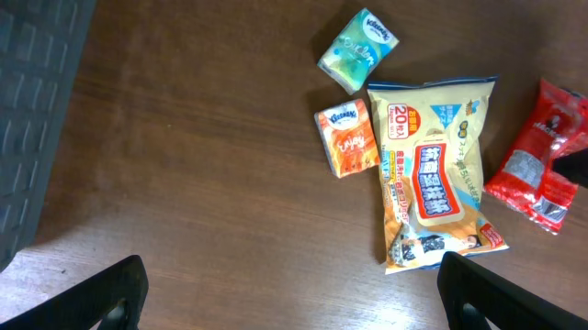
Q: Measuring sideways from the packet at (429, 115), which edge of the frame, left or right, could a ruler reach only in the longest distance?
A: Left
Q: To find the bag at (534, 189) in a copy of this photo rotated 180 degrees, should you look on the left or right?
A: Left
